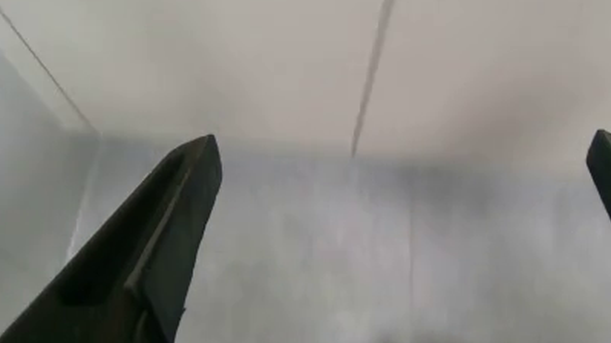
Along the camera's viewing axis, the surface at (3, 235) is 68.6 centimetres out.
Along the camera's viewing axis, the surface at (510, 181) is 93.8 centimetres out.
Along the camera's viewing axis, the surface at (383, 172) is 93.7 centimetres out.
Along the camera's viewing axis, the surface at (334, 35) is 55.2 centimetres out.
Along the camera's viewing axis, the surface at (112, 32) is 58.5 centimetres out.
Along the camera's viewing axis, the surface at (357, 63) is 59.6 centimetres out.
